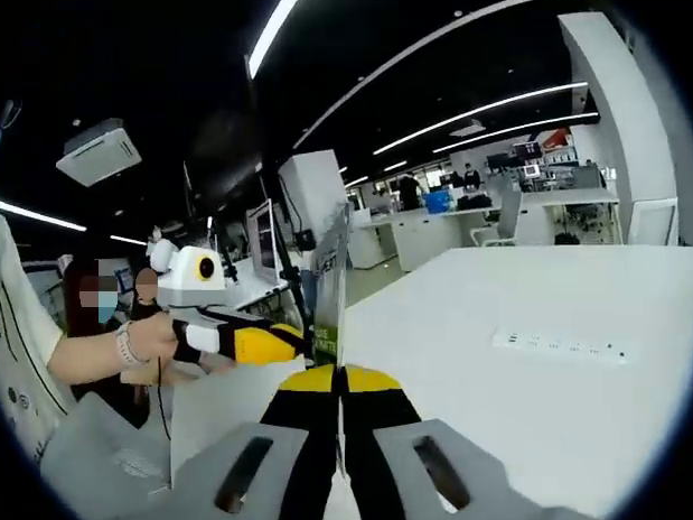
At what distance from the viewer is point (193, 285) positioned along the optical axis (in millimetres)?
204

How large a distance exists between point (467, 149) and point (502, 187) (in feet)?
4.66

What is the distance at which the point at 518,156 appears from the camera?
132.15 inches

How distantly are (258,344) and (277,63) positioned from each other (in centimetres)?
285.0

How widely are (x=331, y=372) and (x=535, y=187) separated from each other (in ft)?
15.85

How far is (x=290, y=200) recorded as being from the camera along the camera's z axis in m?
4.59

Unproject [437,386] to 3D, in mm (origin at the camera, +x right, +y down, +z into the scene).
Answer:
(138, 190, 305)

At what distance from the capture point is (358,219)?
3705 millimetres

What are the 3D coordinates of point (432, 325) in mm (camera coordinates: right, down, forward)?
(187, 141, 478)

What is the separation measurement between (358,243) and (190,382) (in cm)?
338.7

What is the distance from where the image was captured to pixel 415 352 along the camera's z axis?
40.6 cm

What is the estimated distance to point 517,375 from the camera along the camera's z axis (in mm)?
249

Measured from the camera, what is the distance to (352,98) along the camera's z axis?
9.809 feet

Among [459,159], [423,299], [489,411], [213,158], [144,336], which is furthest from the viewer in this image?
[459,159]

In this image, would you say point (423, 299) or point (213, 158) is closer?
point (423, 299)

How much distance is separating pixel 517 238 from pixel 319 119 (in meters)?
3.34

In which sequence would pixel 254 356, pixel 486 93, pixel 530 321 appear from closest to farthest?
pixel 254 356
pixel 530 321
pixel 486 93

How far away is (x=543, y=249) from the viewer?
2.076ft

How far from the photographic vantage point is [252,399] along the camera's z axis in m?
0.37

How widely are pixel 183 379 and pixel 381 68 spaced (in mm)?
3324

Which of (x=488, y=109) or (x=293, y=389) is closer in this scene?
(x=293, y=389)

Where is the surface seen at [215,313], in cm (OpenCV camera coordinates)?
(-13.7, 5.6, 21.7)

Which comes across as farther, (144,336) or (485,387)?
(485,387)
